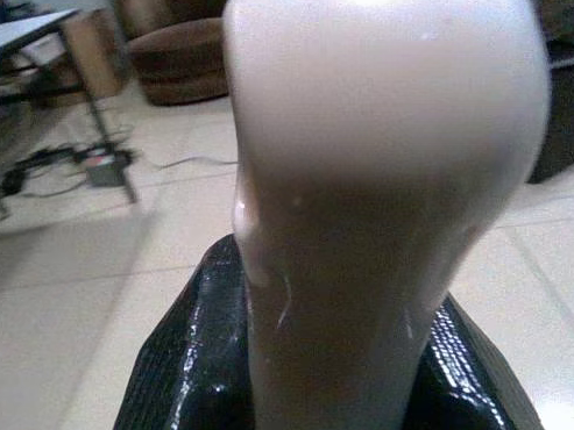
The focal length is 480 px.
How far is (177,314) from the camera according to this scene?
0.072 metres

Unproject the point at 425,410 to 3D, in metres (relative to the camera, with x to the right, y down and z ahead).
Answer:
(0.016, 0.023, 0.057)

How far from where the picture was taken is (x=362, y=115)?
55 mm

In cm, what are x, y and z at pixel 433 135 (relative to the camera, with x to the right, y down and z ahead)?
(1.7, -0.9, 5.7)

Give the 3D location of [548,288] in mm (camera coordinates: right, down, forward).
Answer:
(524, 148, 971)

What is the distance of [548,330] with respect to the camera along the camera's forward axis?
35.74 inches

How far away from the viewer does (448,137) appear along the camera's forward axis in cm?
5.8

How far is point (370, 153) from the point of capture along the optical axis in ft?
0.181

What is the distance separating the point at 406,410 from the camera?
58 millimetres

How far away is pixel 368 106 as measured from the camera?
0.179 ft

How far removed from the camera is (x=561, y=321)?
917mm

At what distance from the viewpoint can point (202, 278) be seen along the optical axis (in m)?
0.072
